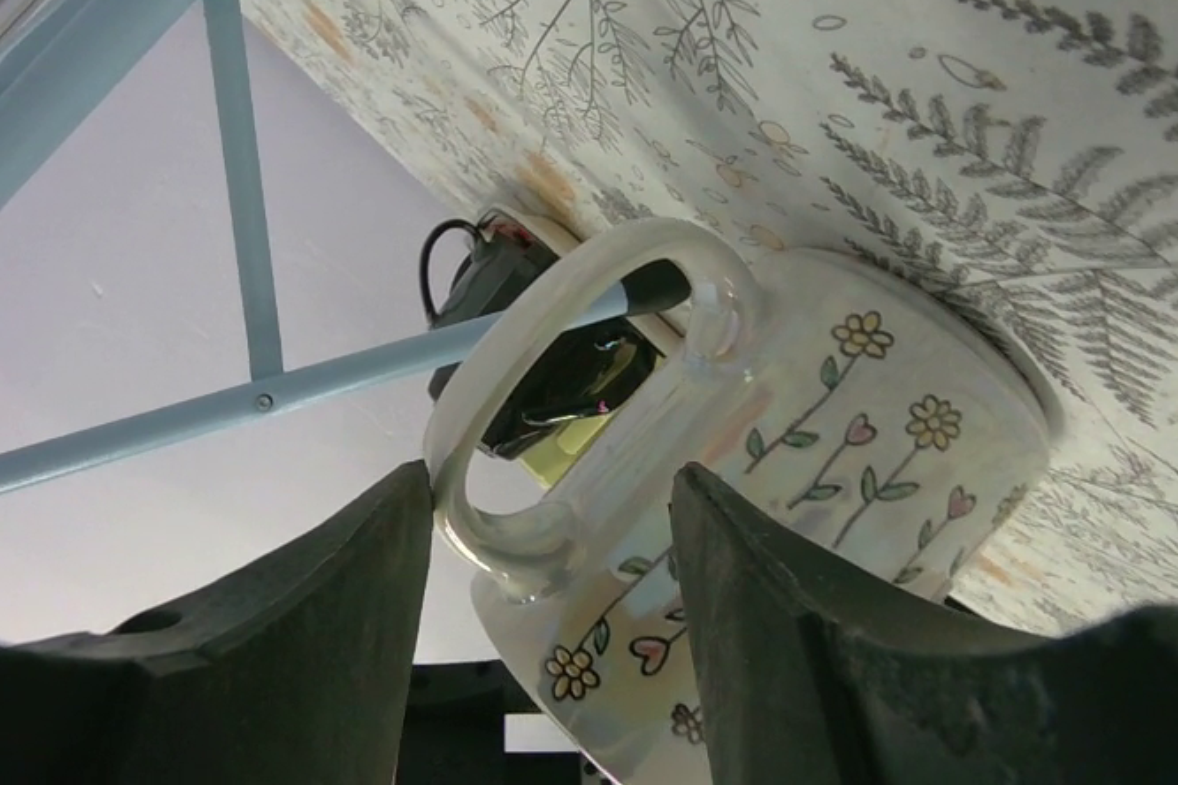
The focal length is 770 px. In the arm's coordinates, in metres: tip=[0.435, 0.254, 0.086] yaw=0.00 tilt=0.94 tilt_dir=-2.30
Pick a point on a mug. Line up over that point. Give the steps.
Mug: at (832, 393)
Spot straight below the gripper: (823, 166)
Offset right in the image ≈ 0.032 m
Offset up in the image ≈ -0.007 m
Image right, in the arm's axes = (cos(yaw), sin(yaw)) = (cos(0.00), sin(0.00)) = (1.000, 0.000)
Image up, in the arm's axes = (-sin(yaw), cos(yaw)) = (0.000, 1.000)
Move = offset right × image right + offset up × image up = 0.032 × (1.000, 0.000) + (-0.007) × (0.000, 1.000) = (0.032, -0.007) m
Goal = tip + move = (0.435, 0.254) + (0.032, -0.007) = (0.467, 0.247) m
Distance to move = √(0.032² + (-0.007)²) = 0.033 m
Already lined up (within 0.02 m)? 0.033 ≥ 0.02, so no
